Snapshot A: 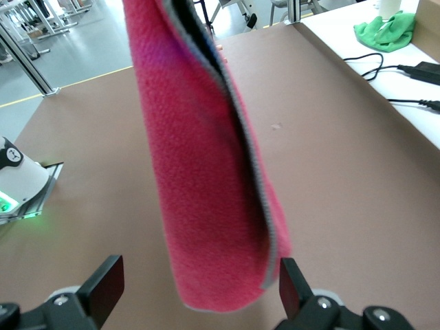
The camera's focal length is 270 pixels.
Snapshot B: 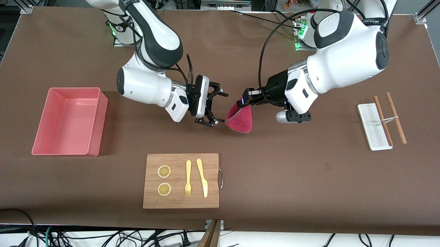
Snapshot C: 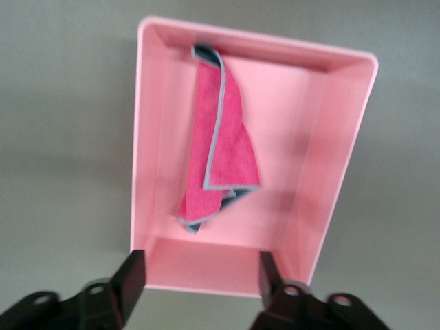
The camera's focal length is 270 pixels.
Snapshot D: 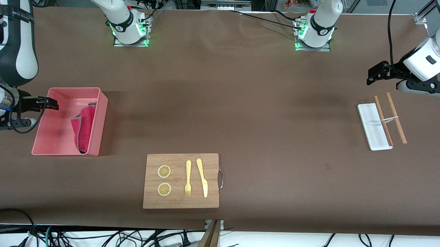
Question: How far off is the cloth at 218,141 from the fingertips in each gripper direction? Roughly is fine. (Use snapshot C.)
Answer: 9 millimeters to the right, then 70 millimeters up, then 212 millimeters forward

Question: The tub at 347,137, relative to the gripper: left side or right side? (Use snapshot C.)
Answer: Right

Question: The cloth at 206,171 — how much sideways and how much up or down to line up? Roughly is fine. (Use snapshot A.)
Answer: 2 millimeters to the right, then 56 millimeters up

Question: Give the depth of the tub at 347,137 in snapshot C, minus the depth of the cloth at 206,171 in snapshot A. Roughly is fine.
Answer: 144 millimeters

